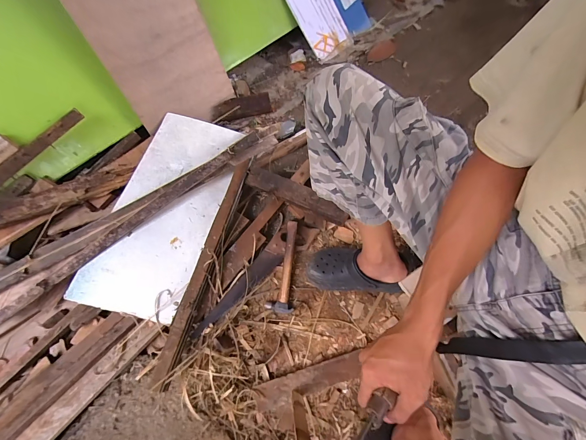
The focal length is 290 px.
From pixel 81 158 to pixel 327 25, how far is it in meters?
1.004

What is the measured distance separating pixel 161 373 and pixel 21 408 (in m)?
0.349

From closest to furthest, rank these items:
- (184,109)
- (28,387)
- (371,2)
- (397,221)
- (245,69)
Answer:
(397,221), (28,387), (184,109), (245,69), (371,2)

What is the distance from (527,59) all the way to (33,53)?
108.3cm

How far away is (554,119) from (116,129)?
3.419ft

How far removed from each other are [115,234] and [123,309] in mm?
197

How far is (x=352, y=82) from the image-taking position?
0.450 meters

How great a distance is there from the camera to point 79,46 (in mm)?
812

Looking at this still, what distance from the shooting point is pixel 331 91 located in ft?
1.477

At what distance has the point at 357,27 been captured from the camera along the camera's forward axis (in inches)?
47.30

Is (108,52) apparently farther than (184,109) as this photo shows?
No

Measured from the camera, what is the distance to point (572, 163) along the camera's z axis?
258 millimetres

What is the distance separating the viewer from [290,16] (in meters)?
1.087

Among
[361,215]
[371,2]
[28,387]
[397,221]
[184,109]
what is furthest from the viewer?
[371,2]

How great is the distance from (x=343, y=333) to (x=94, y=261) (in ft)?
2.220

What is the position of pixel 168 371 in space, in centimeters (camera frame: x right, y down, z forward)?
(-27.4, 33.5, 63.4)

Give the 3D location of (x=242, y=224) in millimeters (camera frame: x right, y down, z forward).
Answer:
(-147, 12, 827)

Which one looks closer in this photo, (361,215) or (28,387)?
(361,215)

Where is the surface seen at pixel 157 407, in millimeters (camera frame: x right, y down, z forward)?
(-332, 458, 700)

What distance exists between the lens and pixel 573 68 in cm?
23.5

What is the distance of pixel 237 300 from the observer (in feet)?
2.495

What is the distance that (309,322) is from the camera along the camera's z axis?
756 mm

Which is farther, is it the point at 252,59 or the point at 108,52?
the point at 252,59
